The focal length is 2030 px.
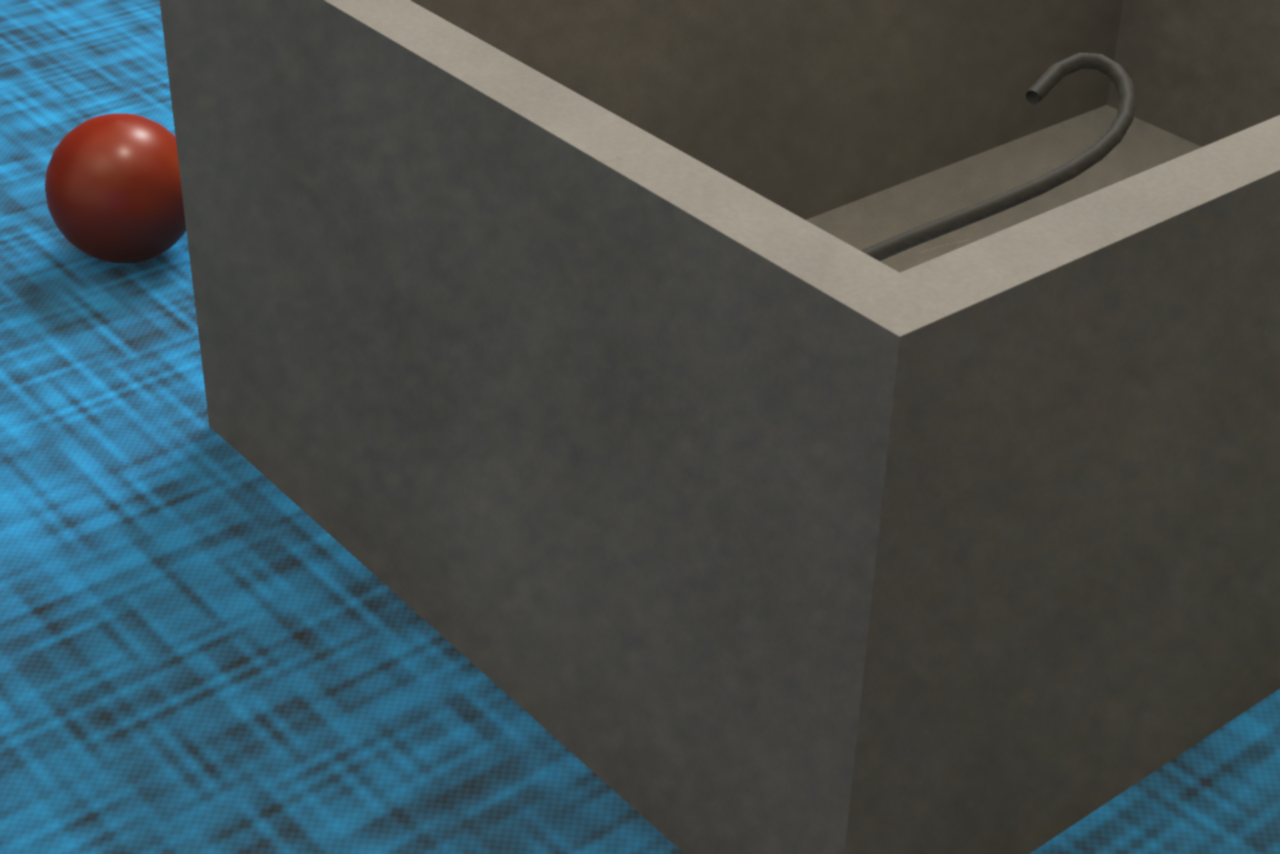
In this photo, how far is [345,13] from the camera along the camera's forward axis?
0.34 m

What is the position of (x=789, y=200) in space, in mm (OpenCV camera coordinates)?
(38, -58, 522)

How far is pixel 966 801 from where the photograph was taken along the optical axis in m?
0.32

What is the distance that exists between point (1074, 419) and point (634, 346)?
0.07m

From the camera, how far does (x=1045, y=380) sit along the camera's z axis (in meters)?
0.28

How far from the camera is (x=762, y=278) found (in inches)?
10.75

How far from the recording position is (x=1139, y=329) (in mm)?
291

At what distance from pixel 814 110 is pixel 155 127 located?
0.16 m

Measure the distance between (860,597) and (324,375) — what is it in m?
0.15

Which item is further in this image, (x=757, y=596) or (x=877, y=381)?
(x=757, y=596)

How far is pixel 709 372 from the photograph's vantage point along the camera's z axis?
0.29m

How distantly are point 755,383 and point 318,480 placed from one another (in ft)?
0.51

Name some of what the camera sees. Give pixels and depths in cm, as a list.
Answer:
- ball [117,188]: 48.5 cm

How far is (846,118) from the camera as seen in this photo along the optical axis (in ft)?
1.71

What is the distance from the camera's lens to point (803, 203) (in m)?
0.53

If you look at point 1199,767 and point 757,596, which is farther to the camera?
point 1199,767

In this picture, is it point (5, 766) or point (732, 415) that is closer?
point (732, 415)

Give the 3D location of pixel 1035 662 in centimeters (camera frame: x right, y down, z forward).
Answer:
(6.2, 3.7, 31.7)
